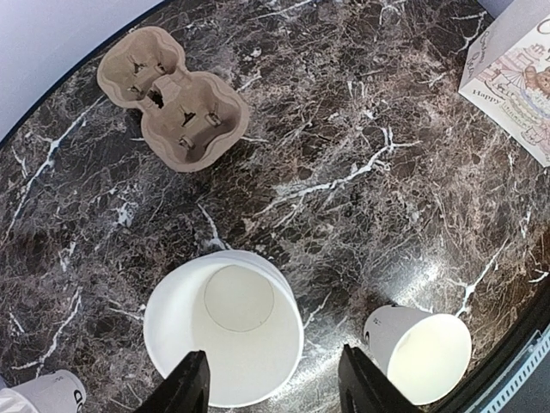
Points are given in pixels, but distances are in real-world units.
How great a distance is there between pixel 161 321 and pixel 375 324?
218 mm

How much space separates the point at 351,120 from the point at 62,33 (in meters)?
0.423

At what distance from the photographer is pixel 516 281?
0.317 m

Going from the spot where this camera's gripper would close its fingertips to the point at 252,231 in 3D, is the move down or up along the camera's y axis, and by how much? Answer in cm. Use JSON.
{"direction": "up", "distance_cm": 2.7}

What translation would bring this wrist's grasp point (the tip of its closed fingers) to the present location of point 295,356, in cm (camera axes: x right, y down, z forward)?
(1.3, 2.8, 5.5)

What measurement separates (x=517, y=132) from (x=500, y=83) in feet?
0.319

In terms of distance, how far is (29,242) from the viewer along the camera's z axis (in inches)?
12.71

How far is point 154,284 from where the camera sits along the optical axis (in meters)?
0.319

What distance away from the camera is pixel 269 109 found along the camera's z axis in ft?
1.116

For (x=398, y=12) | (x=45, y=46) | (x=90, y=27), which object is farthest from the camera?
(x=398, y=12)

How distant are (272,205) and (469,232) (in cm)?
26.2

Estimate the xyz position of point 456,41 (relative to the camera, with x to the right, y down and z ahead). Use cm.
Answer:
(30.5, -26.7, 35.6)

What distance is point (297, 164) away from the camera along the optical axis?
1.094ft

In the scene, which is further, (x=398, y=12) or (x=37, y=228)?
(x=398, y=12)

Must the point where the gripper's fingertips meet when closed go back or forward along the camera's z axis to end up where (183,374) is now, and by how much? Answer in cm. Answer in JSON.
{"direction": "back", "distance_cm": 1.8}

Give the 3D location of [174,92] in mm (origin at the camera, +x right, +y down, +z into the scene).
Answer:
(-104, -127, 299)

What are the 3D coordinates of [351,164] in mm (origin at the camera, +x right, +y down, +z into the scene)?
(97, -50, 334)

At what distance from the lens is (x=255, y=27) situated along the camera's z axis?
1.158 ft

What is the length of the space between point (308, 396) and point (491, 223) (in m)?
0.331

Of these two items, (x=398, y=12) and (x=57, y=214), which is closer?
(x=57, y=214)

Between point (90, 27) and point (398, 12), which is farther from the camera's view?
point (398, 12)

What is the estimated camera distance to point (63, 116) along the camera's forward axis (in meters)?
0.341

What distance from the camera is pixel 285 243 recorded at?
1.064 ft

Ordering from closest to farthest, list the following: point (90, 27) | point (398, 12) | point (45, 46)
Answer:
point (45, 46) → point (90, 27) → point (398, 12)

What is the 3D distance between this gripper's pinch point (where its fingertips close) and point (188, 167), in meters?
0.231

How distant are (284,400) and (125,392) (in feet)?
0.681

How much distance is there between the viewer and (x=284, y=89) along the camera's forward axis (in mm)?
343
